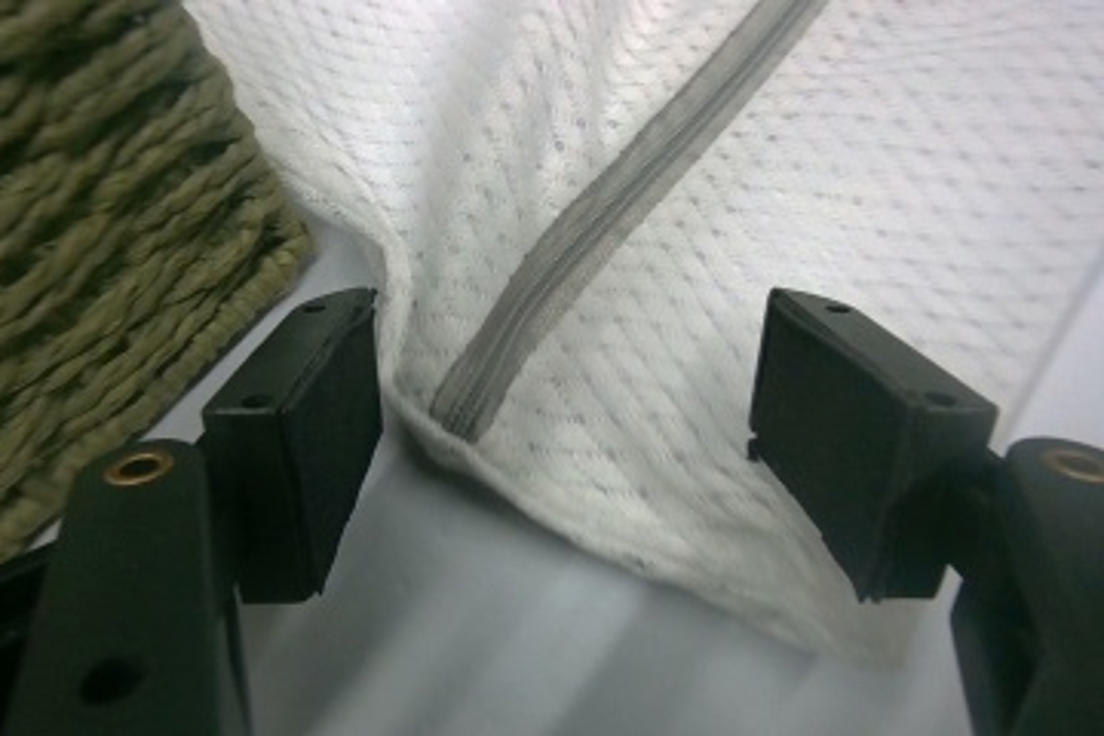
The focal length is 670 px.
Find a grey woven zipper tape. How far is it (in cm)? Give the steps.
Pixel: (614, 185)
Endpoints: (594, 181), (642, 220)
Span in pixels = sqrt((642 - 594)**2 + (220 - 181)**2) = 62 px
Actual span ~ 1.2 cm
Distance from the camera = focal length * actual span / span in pixels = 670 * 1.2 / 62 = 13.0 cm
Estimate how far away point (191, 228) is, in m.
0.101
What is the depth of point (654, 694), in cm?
9.6
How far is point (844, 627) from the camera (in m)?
0.099
